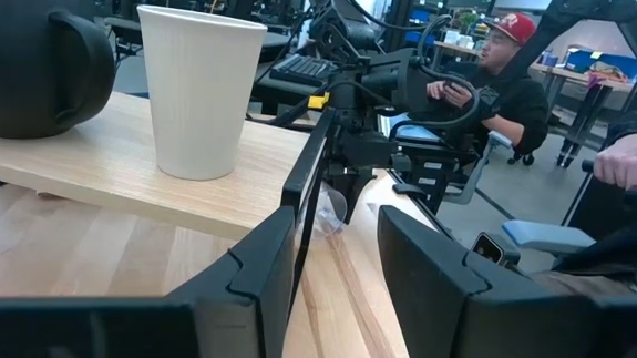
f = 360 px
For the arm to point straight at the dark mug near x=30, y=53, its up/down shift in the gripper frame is 4.3 cm up.
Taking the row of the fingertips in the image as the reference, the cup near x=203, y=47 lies above it.
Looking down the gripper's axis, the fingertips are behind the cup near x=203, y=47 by 11.8 cm.
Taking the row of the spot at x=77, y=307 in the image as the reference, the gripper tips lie above it.
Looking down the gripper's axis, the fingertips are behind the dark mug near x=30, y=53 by 13.3 cm.
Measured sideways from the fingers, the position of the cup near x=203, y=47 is 6.9 cm to the left.
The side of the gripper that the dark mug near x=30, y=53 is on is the left.
